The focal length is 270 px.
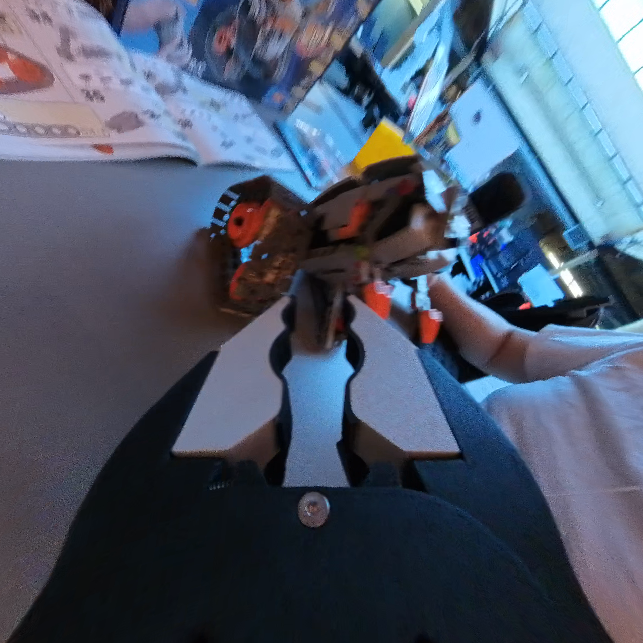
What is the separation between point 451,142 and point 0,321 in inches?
70.84

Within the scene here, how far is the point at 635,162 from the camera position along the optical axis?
426.4 centimetres

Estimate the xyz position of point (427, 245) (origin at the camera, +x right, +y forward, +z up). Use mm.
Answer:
(61, 156, 44)

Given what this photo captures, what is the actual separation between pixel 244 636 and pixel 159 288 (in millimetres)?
181

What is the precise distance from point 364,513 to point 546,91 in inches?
305.17

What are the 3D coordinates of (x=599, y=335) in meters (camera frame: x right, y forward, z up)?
(0.401, 0.389, -0.021)

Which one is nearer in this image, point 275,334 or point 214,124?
point 275,334

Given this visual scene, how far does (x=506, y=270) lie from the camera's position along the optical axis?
169.70 inches

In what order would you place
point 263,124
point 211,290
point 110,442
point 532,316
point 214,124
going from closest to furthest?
1. point 110,442
2. point 211,290
3. point 214,124
4. point 263,124
5. point 532,316

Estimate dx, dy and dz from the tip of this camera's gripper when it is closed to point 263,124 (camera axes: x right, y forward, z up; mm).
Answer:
(-85, 248, 279)

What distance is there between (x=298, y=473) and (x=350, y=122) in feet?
3.404

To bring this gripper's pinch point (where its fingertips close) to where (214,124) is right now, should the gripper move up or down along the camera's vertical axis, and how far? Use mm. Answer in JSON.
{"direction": "up", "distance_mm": 202}

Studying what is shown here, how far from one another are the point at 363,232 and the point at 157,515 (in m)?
0.162

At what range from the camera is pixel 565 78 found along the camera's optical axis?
4670 millimetres

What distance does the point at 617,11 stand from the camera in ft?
12.761

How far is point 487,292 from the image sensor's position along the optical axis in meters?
1.684

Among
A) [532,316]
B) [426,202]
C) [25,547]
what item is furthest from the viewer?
[532,316]

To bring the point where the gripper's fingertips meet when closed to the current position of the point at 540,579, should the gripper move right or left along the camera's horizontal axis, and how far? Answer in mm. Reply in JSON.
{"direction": "right", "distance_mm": 37}

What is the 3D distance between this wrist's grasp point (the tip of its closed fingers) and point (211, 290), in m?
0.098

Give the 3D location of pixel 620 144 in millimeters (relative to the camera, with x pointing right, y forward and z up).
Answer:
(4749, 4286, 2818)

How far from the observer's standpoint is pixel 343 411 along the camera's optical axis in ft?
0.251

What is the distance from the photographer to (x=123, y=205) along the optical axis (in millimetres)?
185

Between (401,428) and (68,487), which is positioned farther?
(68,487)

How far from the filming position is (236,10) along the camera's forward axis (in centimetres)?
27.8

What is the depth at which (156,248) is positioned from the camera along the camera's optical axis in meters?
0.188

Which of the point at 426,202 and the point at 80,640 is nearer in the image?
the point at 80,640
